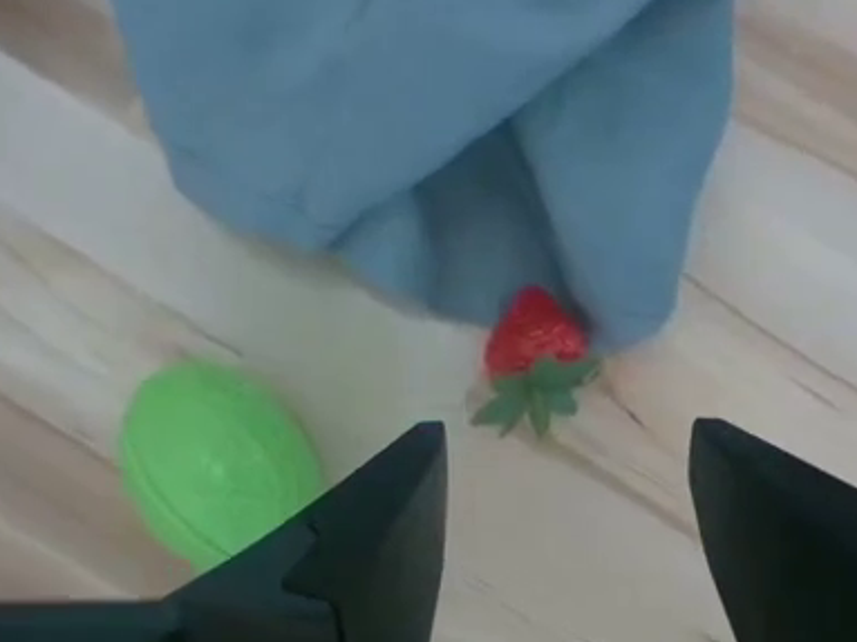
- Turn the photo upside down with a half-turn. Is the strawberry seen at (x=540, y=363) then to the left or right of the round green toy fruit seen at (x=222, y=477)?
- left
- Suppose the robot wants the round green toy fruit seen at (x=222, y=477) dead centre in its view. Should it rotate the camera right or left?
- left
